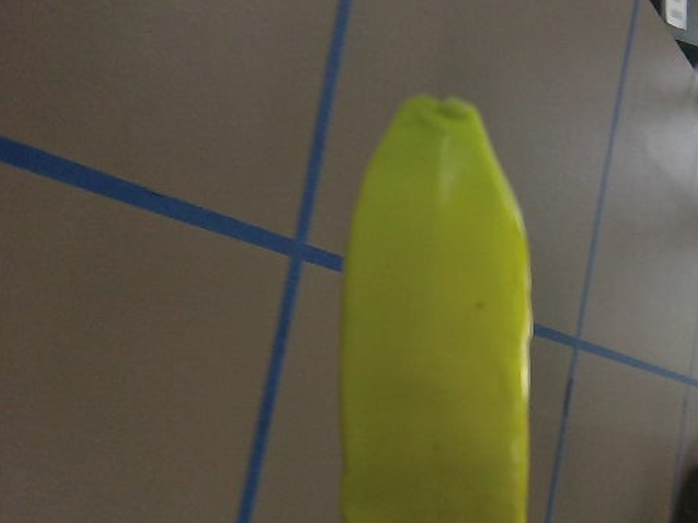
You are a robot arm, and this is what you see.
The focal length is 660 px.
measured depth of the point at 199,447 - 34.3 cm
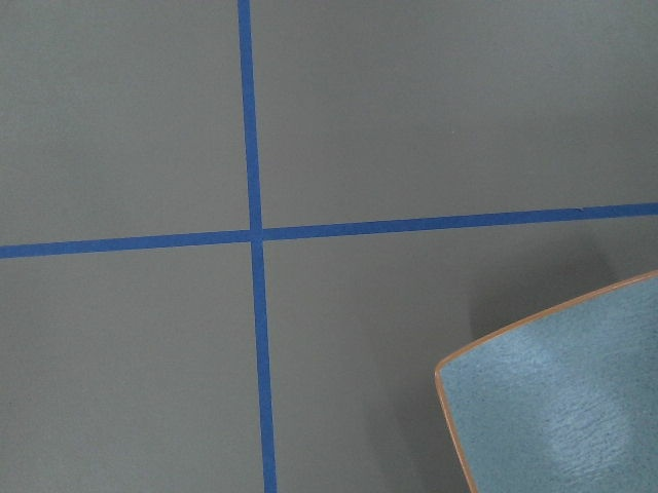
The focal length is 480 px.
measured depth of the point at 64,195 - 40.3 cm
